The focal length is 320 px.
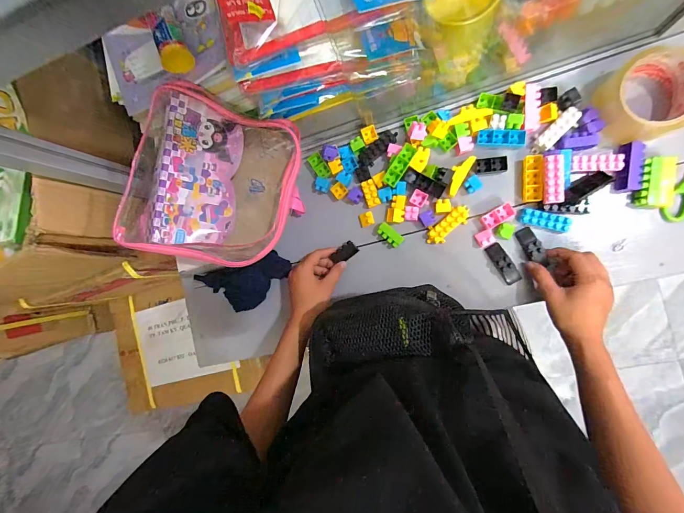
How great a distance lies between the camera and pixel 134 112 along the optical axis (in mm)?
481

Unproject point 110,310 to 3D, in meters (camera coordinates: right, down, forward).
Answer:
(-0.677, 0.157, 0.947)

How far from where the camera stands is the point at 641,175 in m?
0.401

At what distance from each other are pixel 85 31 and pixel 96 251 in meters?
0.315

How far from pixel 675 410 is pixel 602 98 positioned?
1.281 meters

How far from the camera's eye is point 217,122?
0.448m

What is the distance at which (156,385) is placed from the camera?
3.048 feet

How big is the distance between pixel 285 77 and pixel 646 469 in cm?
55.5

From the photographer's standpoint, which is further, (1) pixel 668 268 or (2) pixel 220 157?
(1) pixel 668 268

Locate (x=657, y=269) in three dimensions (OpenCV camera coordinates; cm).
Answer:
(104.2, 4.4, 106.8)

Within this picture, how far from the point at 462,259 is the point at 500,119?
197mm

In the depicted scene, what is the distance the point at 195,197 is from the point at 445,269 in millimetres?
364

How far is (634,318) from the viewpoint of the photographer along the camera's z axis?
3.656 ft

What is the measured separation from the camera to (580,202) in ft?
1.381

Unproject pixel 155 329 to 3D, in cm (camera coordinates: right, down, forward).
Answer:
(-52.4, 20.4, 90.8)

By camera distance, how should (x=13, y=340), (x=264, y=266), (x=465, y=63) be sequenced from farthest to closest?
1. (x=13, y=340)
2. (x=264, y=266)
3. (x=465, y=63)

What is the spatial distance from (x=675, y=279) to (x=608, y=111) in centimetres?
103.7

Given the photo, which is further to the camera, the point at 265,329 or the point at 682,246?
the point at 682,246

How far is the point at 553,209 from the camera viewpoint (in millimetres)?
426

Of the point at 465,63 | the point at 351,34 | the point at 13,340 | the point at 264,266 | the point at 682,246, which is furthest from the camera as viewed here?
the point at 682,246

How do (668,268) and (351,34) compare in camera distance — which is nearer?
(351,34)

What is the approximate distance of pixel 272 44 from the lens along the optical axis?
37.1cm

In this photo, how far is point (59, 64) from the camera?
0.425 metres
